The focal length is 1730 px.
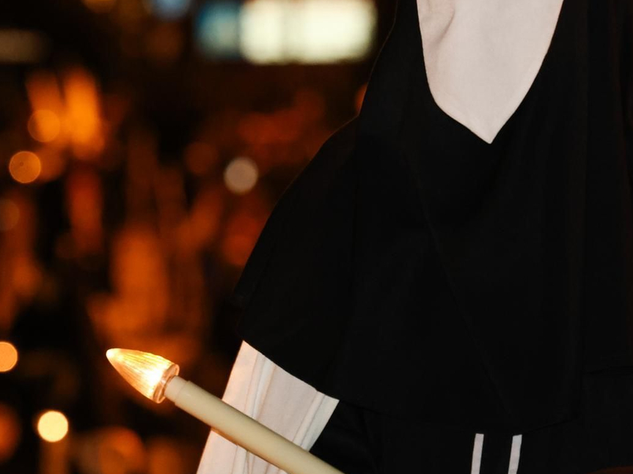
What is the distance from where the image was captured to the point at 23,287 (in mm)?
7445

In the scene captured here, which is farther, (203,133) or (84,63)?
(84,63)

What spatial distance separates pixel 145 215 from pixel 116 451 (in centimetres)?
1066

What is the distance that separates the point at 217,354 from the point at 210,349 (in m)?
0.46

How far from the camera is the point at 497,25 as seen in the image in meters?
2.53

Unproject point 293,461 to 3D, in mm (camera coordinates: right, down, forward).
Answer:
(-31, 306, 2365)

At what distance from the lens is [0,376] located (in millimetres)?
6477

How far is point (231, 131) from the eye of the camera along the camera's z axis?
21340 millimetres

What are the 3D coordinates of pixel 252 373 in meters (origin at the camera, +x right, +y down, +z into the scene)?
(-0.10, 0.22, 2.83)

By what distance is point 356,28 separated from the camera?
188 feet

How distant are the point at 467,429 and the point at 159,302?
12489 millimetres

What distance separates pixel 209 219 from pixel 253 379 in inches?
382

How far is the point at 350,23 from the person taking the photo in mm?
57453

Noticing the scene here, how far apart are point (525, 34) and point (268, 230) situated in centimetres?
59

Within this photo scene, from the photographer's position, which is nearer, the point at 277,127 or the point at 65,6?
the point at 277,127

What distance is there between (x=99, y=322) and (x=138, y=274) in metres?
8.96

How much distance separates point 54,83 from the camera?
16.3m

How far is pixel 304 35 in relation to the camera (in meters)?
58.0

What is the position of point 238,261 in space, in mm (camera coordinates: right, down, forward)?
(-453, 140, 10085)

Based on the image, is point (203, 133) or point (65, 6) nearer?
point (203, 133)

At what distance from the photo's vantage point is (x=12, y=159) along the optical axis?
11.0 metres
